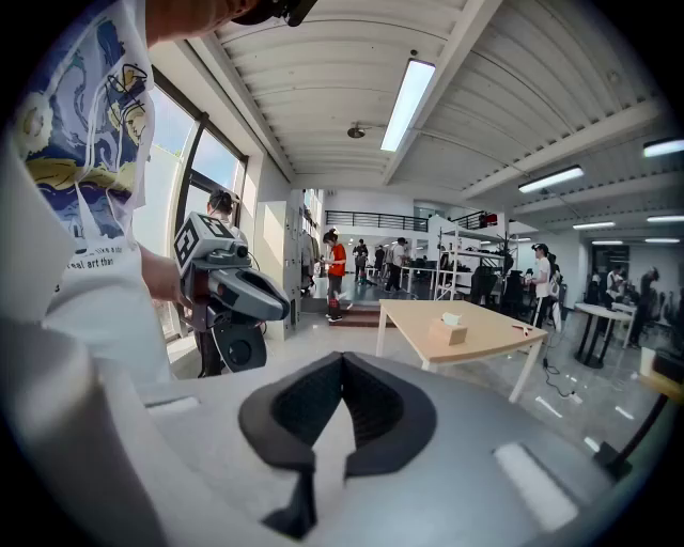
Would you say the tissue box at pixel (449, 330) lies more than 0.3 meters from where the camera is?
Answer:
Yes.
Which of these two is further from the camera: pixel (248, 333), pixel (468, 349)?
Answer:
Of pixel (248, 333) and pixel (468, 349), the one with the larger depth is pixel (248, 333).
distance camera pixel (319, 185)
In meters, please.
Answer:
Pixel (319, 185) lies at roughly 3.01 meters from the camera.
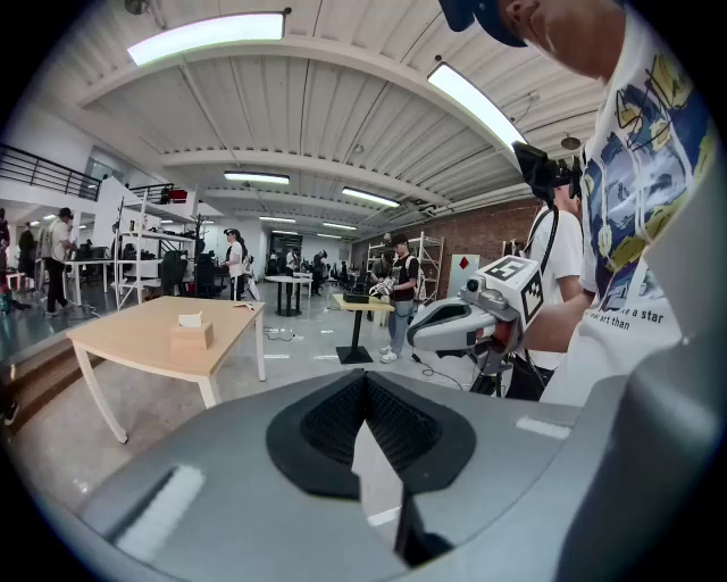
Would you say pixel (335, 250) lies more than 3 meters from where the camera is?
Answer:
Yes.
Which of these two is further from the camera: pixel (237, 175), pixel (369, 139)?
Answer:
Of pixel (237, 175) and pixel (369, 139), the one with the larger depth is pixel (237, 175).
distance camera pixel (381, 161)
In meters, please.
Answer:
Pixel (381, 161) lies at roughly 2.42 meters from the camera.
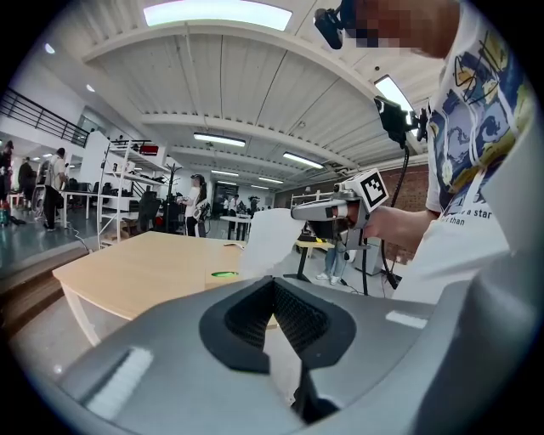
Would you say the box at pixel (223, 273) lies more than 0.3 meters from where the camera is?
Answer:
Yes.
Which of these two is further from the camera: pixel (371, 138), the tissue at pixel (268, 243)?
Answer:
Of pixel (371, 138) and the tissue at pixel (268, 243), the one with the larger depth is pixel (371, 138).
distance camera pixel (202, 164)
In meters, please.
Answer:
Pixel (202, 164) lies at roughly 4.85 meters from the camera.
